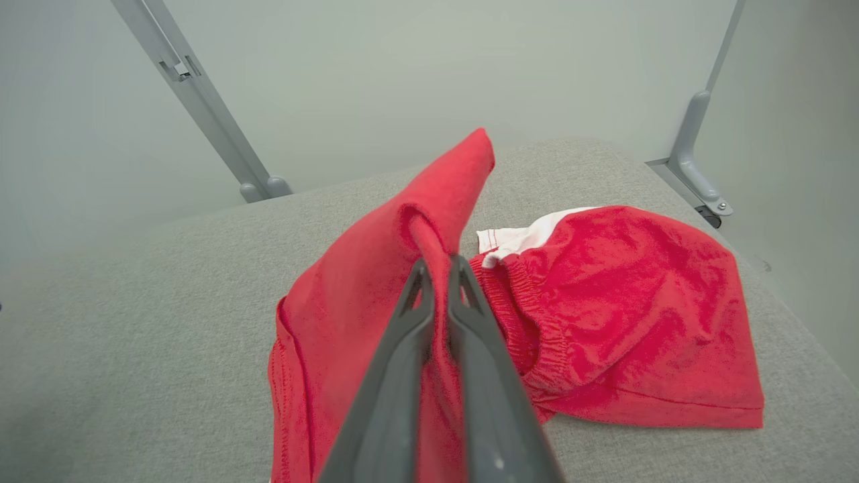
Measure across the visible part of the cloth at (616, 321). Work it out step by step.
Physical span ≈ 14.9 cm
Edges: (615, 422), (619, 206)
Span in pixels = sqrt((619 - 615)^2 + (422 - 206)^2) = 216 px
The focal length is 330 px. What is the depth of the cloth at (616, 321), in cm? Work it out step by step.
Depth = focal length * physical span / span in pixels = 330 * 14.9 / 216 = 22.8 cm
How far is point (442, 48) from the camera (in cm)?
59.7
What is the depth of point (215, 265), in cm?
36.3
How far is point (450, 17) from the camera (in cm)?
56.4
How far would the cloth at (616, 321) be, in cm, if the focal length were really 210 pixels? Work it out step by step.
Depth = focal length * physical span / span in pixels = 210 * 14.9 / 216 = 14.5 cm
